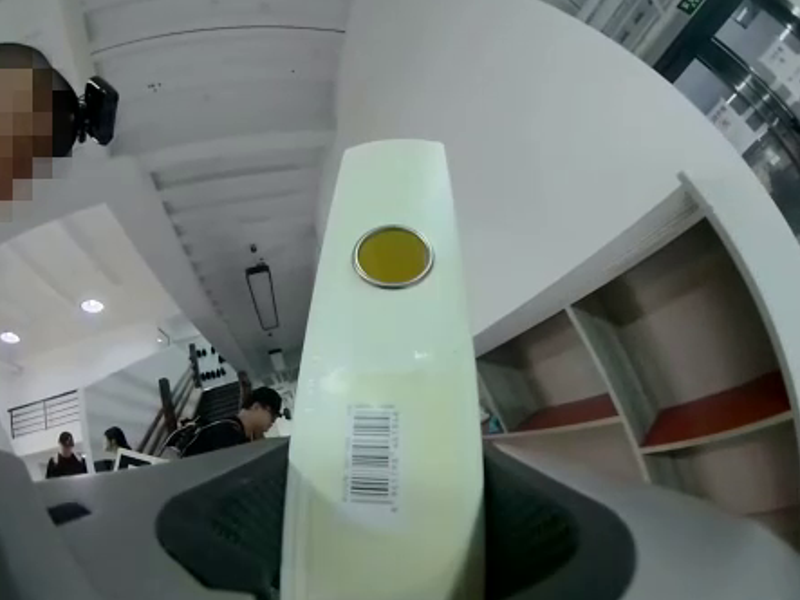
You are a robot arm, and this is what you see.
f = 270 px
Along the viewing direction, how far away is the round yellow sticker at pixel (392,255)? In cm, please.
10.3 cm
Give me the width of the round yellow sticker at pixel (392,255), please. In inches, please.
1.2 in
